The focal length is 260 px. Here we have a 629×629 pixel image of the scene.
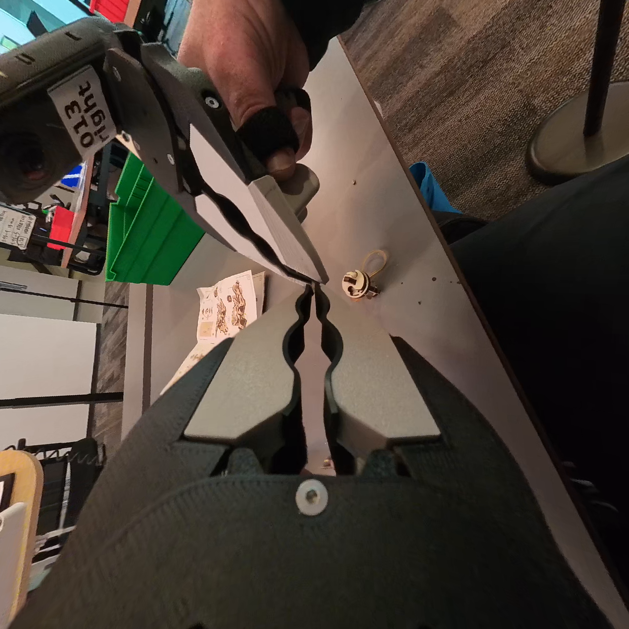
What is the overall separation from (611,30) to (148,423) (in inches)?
31.78

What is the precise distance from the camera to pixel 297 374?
0.081 metres

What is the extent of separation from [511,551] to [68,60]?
23.5cm

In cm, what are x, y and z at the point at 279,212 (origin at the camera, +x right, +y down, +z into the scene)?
(-1.8, -5.3, 13.6)

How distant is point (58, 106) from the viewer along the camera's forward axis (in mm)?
128

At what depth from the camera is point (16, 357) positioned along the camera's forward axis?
3.379 metres

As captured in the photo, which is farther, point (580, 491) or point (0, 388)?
point (0, 388)

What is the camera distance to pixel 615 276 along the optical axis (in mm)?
149

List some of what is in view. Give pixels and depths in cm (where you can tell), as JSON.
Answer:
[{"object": "rubber band", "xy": [376, 260]}, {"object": "instruction sheet", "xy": [228, 306], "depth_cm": 34.8}, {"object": "small round wooden assembly", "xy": [356, 289], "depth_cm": 19.2}, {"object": "green bin", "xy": [146, 231], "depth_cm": 41.2}]

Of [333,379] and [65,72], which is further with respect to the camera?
[65,72]

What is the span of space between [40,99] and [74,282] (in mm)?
6431

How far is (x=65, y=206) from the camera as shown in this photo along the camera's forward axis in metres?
2.510

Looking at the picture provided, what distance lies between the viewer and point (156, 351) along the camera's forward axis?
53.9 centimetres

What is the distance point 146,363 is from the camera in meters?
0.564

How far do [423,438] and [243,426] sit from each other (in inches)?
1.72

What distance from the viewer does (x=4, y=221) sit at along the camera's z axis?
1239mm

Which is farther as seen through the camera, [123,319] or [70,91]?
[123,319]

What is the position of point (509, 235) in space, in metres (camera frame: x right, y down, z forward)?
(0.163, -0.066, 0.220)
